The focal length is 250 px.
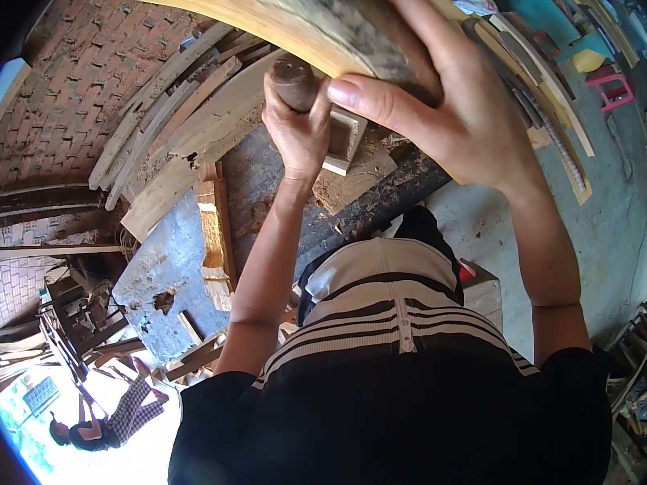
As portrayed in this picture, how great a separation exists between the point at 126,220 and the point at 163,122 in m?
0.481

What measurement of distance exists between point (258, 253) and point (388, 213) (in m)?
0.389

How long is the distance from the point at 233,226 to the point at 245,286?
37.1 centimetres

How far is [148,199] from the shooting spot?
904mm

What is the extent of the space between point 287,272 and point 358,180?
22.3 centimetres

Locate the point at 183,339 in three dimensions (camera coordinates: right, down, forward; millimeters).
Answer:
(-515, 347, 753)

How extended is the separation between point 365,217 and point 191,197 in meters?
0.491

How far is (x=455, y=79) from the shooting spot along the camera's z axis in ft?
0.283

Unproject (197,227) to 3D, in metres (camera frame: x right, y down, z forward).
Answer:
(-0.368, -0.045, 0.658)

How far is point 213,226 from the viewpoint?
63.4 centimetres

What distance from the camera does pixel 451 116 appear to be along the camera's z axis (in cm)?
9.7

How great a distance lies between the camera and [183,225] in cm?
66.3

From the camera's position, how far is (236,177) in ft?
2.030

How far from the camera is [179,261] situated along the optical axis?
68.8 cm

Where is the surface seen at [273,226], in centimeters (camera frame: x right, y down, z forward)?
(-5.9, -1.9, 28.5)

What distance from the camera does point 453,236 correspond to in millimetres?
1211

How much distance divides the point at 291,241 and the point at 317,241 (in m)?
0.315

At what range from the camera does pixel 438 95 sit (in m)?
0.103
